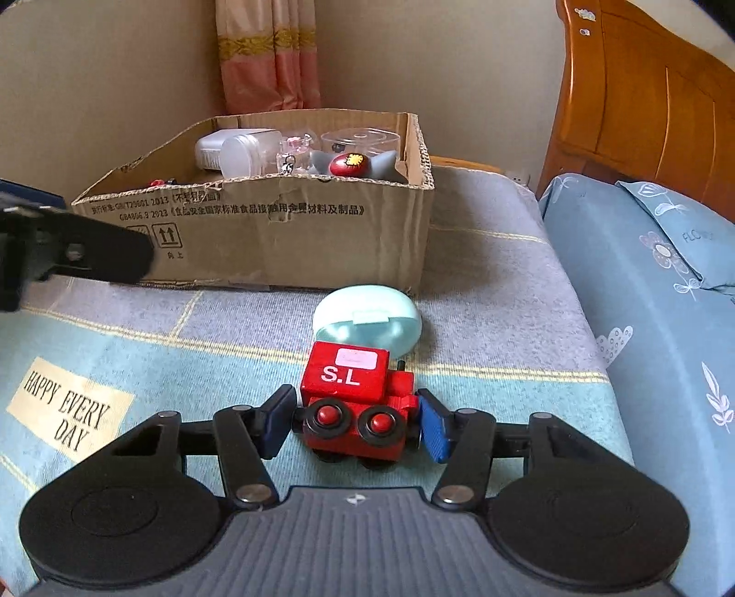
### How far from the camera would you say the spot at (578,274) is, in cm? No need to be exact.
63 cm.

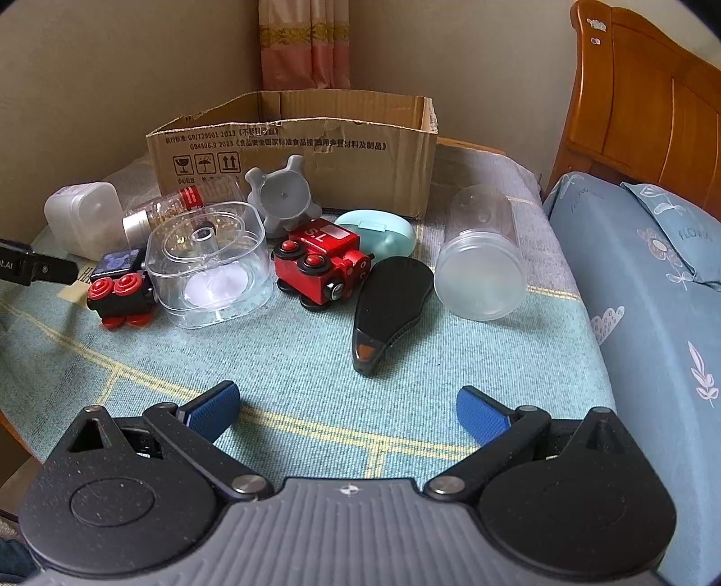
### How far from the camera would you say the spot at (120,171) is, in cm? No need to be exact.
36 cm.

